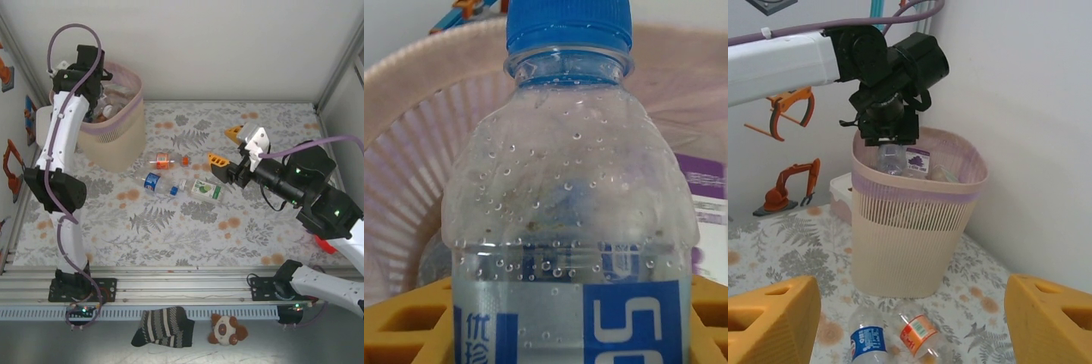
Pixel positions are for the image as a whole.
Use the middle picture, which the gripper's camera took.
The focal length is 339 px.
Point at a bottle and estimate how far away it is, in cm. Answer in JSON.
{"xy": [569, 210], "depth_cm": 5.6}
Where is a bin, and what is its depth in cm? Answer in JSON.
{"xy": [368, 149], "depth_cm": 10.7}
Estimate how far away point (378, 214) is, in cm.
12.5
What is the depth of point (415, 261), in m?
0.17
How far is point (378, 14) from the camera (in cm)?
34.7
